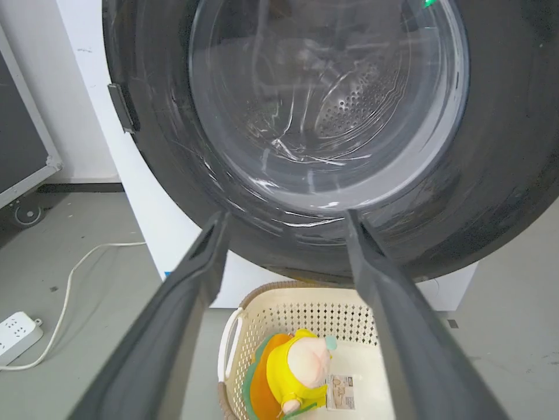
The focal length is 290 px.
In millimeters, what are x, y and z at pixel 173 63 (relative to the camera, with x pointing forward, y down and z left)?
(351, -182, 132)

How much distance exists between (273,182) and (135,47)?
0.249 meters

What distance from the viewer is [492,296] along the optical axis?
632mm

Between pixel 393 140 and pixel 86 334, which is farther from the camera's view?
pixel 86 334

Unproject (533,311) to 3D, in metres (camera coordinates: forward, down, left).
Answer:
(0.587, 0.226, -0.560)

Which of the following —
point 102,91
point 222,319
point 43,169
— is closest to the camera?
point 102,91

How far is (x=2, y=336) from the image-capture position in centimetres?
63.4

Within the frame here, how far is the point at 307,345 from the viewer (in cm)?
43.0

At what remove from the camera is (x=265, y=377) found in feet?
1.495

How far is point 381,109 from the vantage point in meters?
0.390

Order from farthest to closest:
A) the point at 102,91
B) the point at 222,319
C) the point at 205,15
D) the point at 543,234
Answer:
1. the point at 543,234
2. the point at 222,319
3. the point at 102,91
4. the point at 205,15

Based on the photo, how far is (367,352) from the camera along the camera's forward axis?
54.4 centimetres

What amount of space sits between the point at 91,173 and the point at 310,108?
3.586 feet

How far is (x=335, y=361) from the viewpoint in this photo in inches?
21.18

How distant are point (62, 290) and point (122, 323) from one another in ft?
0.818

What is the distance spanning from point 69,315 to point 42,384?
0.166 m

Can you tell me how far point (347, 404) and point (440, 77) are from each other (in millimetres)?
522

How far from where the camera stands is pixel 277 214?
43.2 cm

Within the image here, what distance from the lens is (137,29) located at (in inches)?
12.41

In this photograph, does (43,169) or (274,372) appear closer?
(274,372)

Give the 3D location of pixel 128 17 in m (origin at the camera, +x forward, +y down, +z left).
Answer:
(0.306, -0.211, 0.166)

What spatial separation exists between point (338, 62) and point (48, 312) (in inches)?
33.99

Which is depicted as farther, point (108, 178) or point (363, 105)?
point (108, 178)
